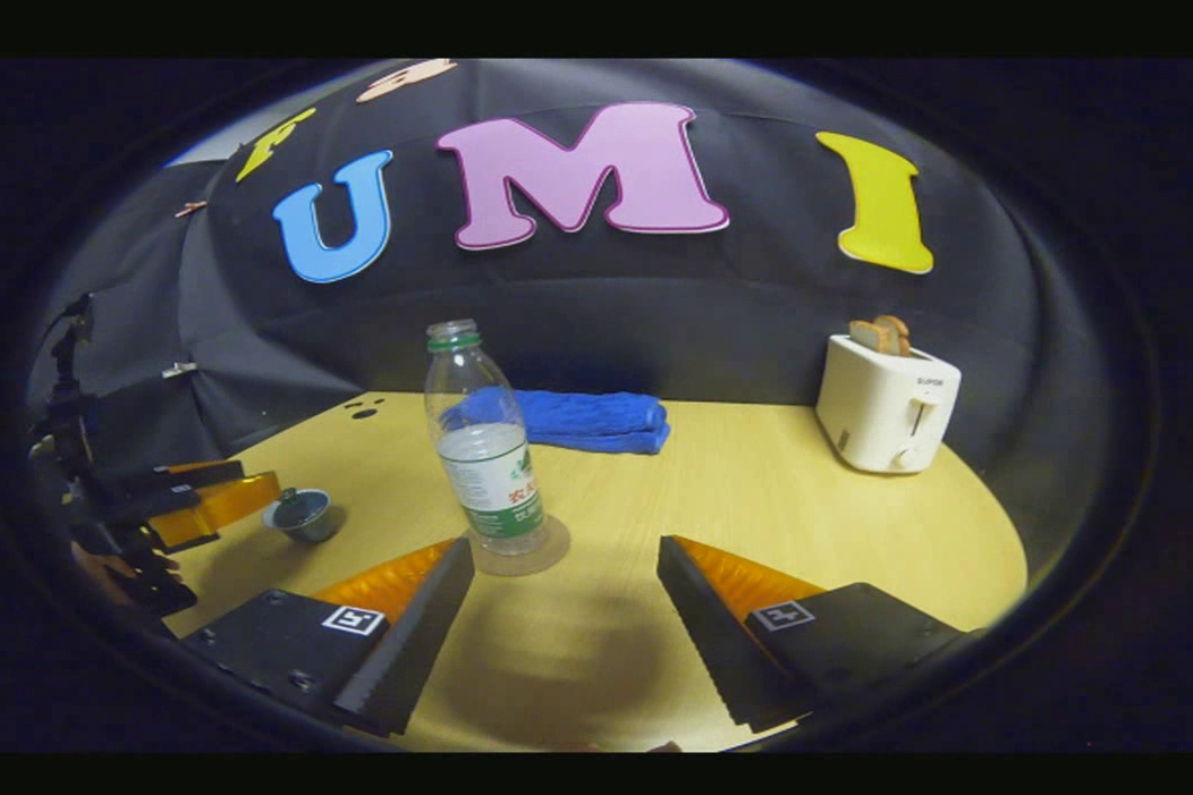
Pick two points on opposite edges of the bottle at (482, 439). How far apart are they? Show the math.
Real span ≈ 6.5 cm
Opposite edges: (437, 452), (525, 427)
Apparent span = √((525 − 437)² + (452 − 427)²) = 91 px
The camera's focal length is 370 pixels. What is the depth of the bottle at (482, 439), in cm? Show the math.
Depth = focal length × real span ÷ apparent span = 370 × 6.5 ÷ 91 = 26.4 cm
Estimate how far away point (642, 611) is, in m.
0.23
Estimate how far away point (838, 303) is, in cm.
41.0
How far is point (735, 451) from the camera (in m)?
0.42
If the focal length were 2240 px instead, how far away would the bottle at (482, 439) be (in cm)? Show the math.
Depth = focal length × real span ÷ apparent span = 2240 × 6.5 ÷ 91 = 160.0 cm
